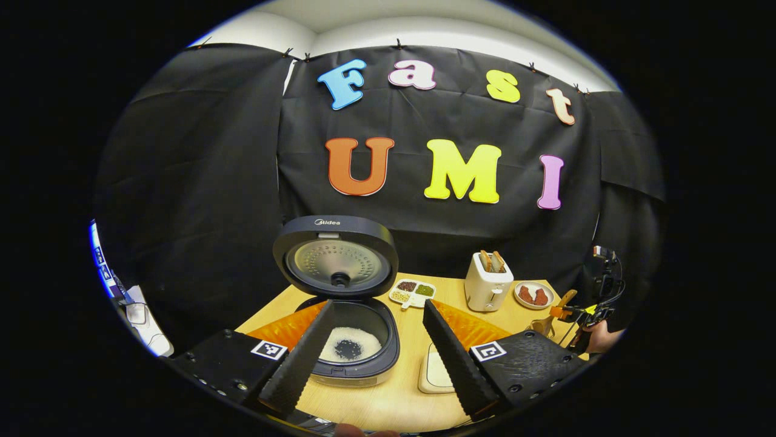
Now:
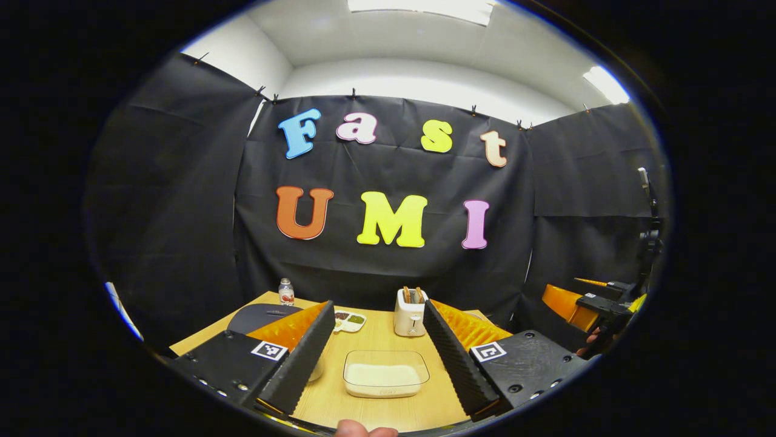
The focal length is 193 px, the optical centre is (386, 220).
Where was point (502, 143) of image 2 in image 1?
[567, 102]
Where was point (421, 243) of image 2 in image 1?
[495, 198]
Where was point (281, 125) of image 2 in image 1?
[321, 78]
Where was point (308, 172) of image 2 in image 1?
[361, 122]
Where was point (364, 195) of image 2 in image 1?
[430, 143]
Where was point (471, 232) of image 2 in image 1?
[547, 190]
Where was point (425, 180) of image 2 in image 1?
[497, 129]
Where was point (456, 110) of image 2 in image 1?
[515, 64]
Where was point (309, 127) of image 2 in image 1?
[355, 77]
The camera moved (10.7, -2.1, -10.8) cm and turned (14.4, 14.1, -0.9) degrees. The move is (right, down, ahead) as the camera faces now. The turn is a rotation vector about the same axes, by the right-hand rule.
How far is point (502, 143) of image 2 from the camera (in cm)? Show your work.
Match in image 1: (567, 102)
Lens distortion: too large to triangulate
Depth ~ 95.5 cm
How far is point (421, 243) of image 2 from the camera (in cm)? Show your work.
Match in image 1: (495, 198)
Lens distortion: too large to triangulate
Depth ~ 96.6 cm
